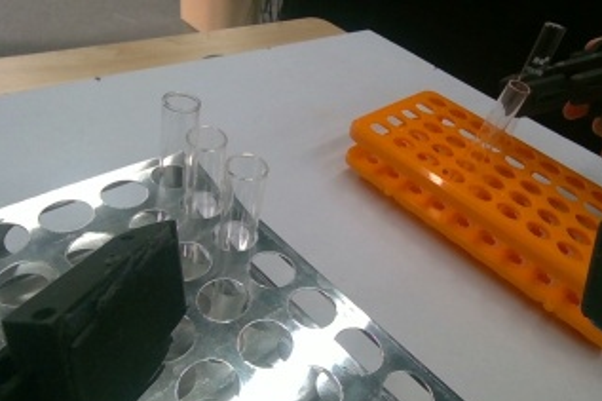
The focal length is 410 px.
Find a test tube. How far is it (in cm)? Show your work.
Position in the image: (179, 103)
Edges: (175, 187), (181, 94)
Apparent span = √((181 − 175)² + (187 − 94)²) = 93 px
True span ≈ 4.1 cm
Distance = focal length × true span ÷ apparent span = 410 × 4.1 ÷ 93 = 18.1 cm
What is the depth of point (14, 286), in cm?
13.5
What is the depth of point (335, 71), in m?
0.485
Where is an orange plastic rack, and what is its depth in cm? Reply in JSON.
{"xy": [506, 202], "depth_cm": 28.1}
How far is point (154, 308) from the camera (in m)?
0.076
